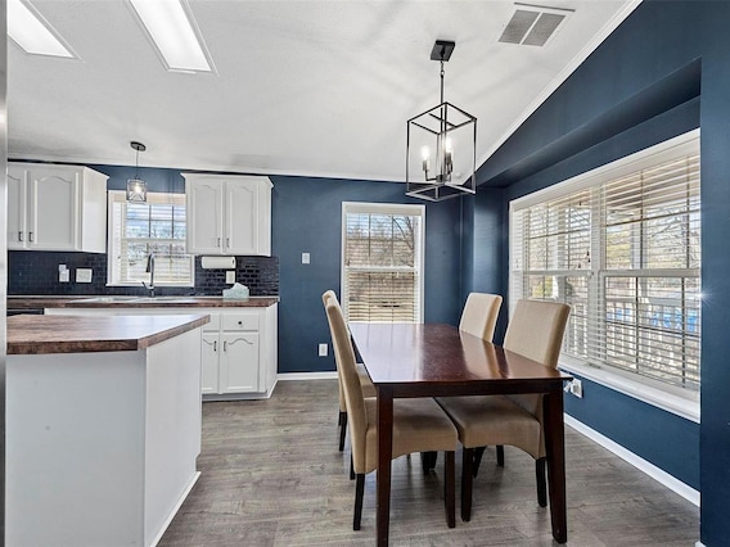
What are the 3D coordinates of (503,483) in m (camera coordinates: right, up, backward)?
(0.76, -1.16, -2.07)

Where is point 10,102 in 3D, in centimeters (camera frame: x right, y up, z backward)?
(-269, 130, -294)

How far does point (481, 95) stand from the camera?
9.15ft

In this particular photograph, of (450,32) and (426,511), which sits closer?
(426,511)

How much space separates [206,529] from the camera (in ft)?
5.62

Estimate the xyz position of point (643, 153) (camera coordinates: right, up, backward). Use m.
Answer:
(1.70, 0.73, -2.29)

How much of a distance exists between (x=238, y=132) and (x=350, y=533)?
10.0ft

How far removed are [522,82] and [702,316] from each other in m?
1.89

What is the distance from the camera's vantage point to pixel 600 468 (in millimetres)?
2233

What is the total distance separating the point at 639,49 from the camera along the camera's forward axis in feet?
6.38

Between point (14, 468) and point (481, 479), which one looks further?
point (481, 479)

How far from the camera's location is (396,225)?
4306 millimetres

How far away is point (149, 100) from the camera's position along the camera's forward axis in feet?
9.44

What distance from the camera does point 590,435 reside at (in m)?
2.64

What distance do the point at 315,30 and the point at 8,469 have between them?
8.11 ft

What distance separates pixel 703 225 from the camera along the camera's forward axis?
159cm

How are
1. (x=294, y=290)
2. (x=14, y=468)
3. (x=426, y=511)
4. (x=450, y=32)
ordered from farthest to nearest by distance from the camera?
1. (x=294, y=290)
2. (x=450, y=32)
3. (x=426, y=511)
4. (x=14, y=468)

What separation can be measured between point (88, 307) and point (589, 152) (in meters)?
4.09

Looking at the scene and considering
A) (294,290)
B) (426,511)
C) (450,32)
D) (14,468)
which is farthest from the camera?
(294,290)

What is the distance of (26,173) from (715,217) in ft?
15.8

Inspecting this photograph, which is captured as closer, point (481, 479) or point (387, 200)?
point (481, 479)

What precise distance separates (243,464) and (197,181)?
2.52 metres

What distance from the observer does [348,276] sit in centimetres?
421
